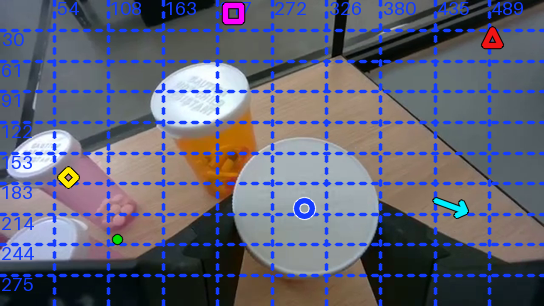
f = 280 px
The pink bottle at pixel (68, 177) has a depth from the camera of 12 cm.
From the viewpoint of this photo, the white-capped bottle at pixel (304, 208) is 8 cm away.
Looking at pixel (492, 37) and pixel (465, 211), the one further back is pixel (492, 37).
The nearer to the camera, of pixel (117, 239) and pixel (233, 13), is pixel (117, 239).
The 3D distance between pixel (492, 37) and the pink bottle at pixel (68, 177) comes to 41 cm.
